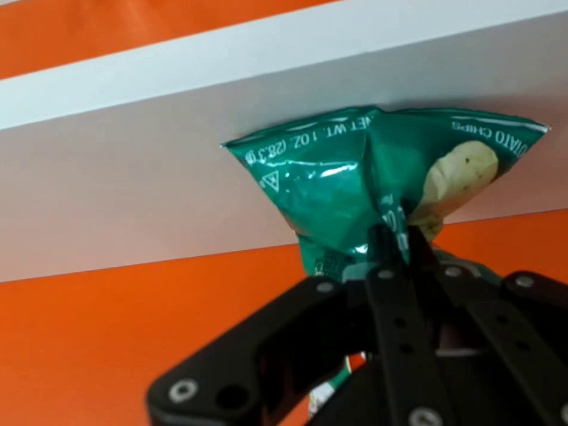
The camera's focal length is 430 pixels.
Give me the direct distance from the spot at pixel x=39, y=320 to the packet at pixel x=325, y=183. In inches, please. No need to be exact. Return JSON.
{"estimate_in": 13}
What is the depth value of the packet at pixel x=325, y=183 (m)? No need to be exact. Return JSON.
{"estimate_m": 0.15}
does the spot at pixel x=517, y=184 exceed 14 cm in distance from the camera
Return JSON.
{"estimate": true}
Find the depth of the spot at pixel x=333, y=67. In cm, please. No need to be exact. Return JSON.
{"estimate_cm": 16}
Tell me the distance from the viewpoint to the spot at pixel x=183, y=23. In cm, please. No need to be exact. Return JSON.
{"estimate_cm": 51}
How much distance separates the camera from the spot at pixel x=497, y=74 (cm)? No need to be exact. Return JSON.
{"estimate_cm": 17}
